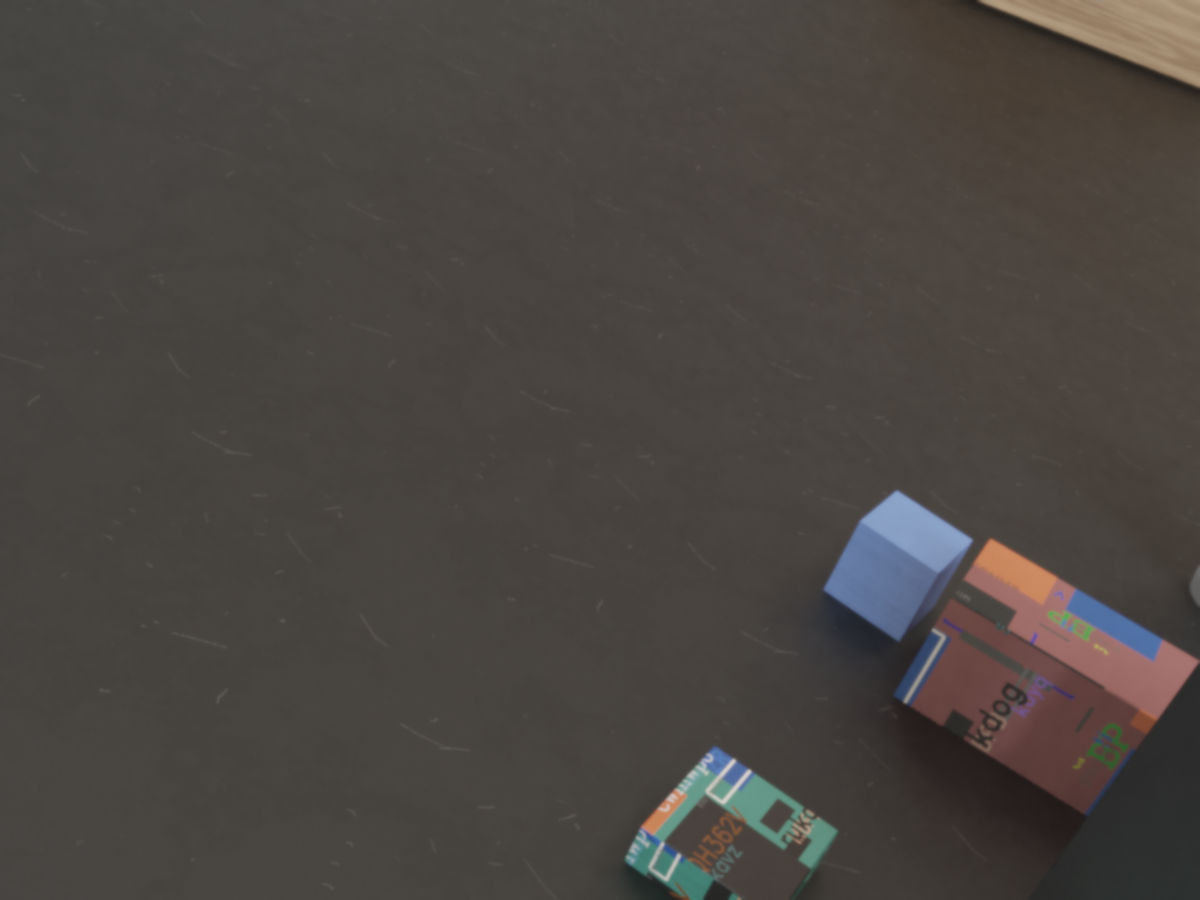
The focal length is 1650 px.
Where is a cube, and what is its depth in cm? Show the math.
Position in the image: (897, 565)
Endpoints: (863, 615), (929, 513)
Size in the image = √((929 - 863)² + (615 - 513)²) = 121 px
Physical size ≈ 7.0 cm
Distance from the camera = focal length · physical size / size in the image = 1650 · 7.0 / 121 = 95.5 cm
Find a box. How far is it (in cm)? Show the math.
Position in the image: (730, 837)
Endpoints: (665, 801), (798, 892)
Size in the image = √((798 - 665)² + (892 - 801)²) = 161 px
Physical size ≈ 6.9 cm
Distance from the camera = focal length · physical size / size in the image = 1650 · 6.9 / 161 = 70.7 cm
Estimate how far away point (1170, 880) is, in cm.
60.6
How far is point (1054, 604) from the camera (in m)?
0.868
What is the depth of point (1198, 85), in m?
2.144
